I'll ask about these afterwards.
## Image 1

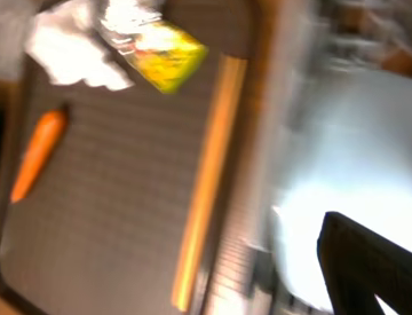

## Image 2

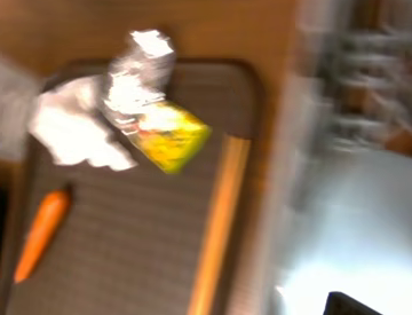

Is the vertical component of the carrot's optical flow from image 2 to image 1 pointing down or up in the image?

up

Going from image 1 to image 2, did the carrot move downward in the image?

yes

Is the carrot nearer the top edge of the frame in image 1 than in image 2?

yes

